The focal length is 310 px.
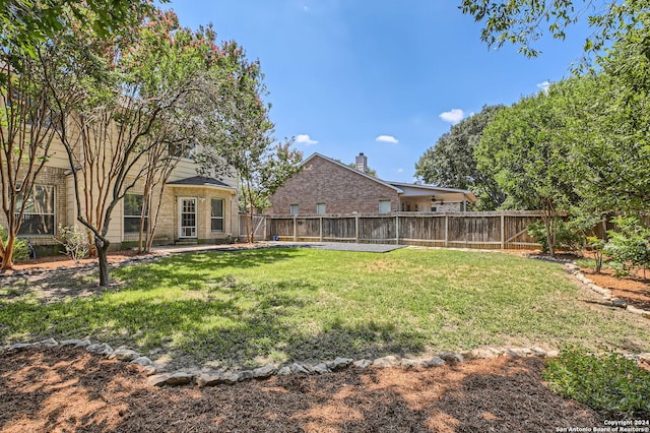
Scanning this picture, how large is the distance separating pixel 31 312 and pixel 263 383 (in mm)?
4338

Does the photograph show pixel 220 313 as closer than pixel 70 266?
Yes

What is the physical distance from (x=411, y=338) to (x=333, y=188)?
60.2 ft

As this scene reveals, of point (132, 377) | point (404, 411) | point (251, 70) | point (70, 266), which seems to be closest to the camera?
point (404, 411)

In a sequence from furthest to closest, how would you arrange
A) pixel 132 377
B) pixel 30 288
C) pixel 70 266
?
pixel 70 266, pixel 30 288, pixel 132 377

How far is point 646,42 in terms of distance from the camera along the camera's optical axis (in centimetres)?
317

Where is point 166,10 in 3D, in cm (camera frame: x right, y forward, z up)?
(-472, 916, 610)

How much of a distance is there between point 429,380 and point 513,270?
22.4ft

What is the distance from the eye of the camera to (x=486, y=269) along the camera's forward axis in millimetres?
8281

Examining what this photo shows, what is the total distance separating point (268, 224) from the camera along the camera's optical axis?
19.8 meters

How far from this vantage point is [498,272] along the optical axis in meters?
7.88

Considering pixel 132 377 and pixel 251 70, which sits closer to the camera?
pixel 132 377

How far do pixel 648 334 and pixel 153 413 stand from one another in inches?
222

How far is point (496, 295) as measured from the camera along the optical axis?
18.8 ft

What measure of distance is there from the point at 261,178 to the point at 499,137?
14331mm

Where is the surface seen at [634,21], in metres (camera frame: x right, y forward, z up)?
(3.52, 3.51, 2.22)

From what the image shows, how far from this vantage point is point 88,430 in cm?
200

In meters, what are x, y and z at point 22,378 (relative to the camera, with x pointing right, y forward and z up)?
(-2.66, 2.72, -1.43)

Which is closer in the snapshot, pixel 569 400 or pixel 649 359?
pixel 569 400

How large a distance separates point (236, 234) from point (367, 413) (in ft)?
49.4

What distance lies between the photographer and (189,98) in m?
6.94

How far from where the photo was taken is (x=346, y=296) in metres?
5.58

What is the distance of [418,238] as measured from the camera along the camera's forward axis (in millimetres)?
15344
